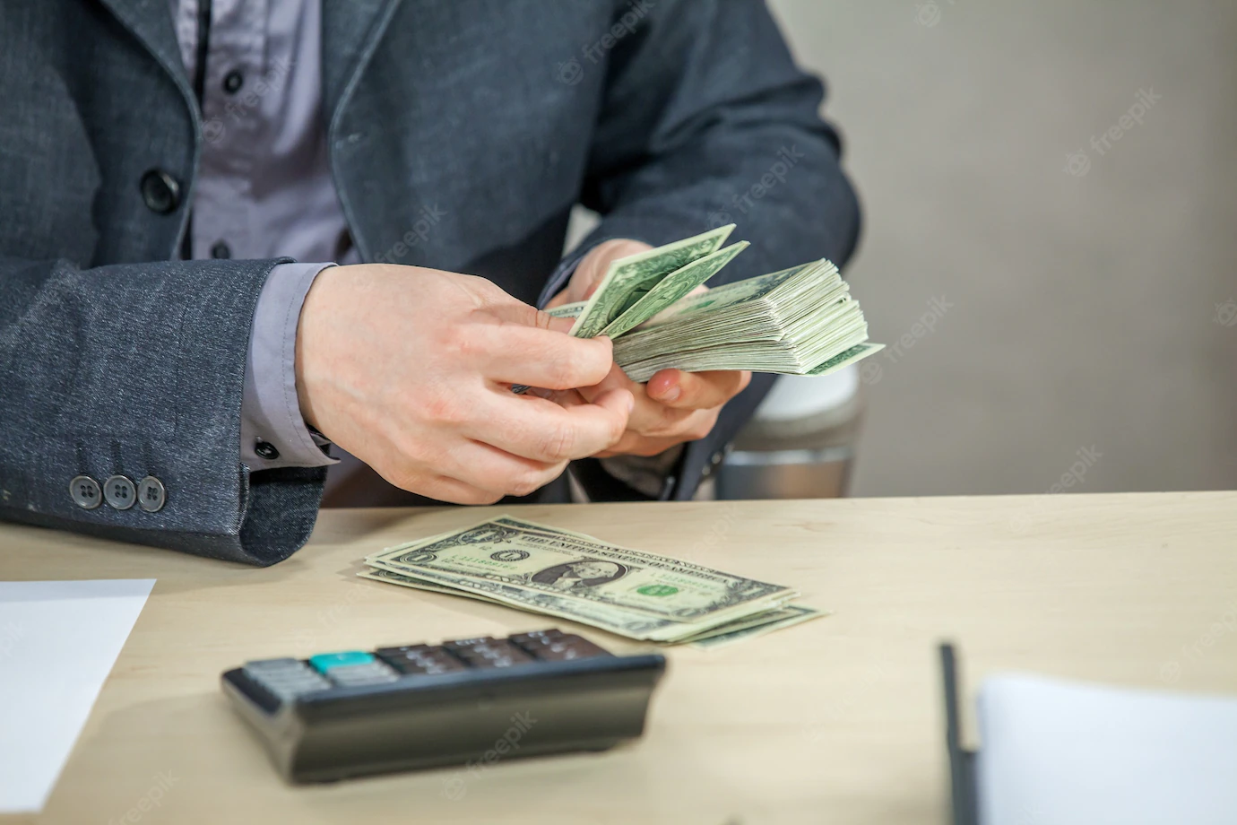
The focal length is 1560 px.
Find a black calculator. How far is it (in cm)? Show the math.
Pixel: (442, 704)
Edges: (241, 715), (653, 685)
Apparent span = sqrt((653 - 241)**2 + (715 - 685)**2) = 413 px
Actual span ~ 11.8 cm
Distance from the camera = focal length * actual span / apparent span = 1560 * 11.8 / 413 = 44.6 cm
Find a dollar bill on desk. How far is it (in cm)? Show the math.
Pixel: (580, 579)
Edges: (368, 557), (784, 605)
Apparent span = sqrt((784 - 368)**2 + (605 - 557)**2) = 419 px
Actual span ~ 15.3 cm
Distance from the camera = focal length * actual span / apparent span = 1560 * 15.3 / 419 = 57.0 cm
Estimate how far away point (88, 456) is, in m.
0.611
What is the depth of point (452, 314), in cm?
57.7
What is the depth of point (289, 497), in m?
0.622
